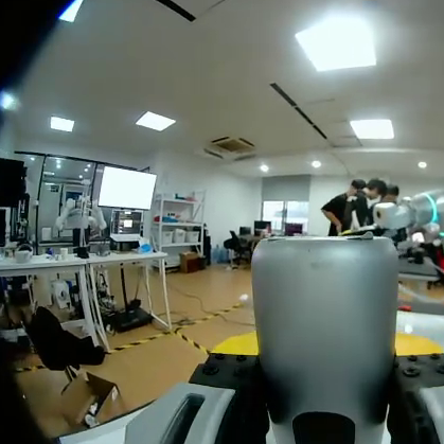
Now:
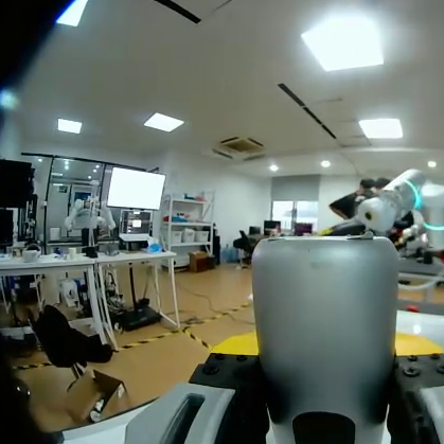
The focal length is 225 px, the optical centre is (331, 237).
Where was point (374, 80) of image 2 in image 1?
[367, 80]
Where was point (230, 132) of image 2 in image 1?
[221, 132]
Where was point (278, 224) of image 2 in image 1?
[268, 224]
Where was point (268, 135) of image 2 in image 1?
[260, 135]
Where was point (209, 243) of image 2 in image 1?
[199, 243]
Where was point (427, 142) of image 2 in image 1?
[418, 143]
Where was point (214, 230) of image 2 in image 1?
[205, 230]
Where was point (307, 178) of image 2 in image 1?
[298, 178]
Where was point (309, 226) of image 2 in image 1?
[300, 226]
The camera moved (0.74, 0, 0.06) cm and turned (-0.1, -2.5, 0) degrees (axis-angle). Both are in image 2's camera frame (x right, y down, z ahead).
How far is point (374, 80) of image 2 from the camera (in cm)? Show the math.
Same point in image 1: (367, 80)
Lens distortion: too large to triangulate
Estimated depth ≈ 195.4 cm
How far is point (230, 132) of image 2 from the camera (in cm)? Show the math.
Same point in image 1: (221, 132)
Lens distortion: too large to triangulate
Estimated depth ≈ 330.6 cm
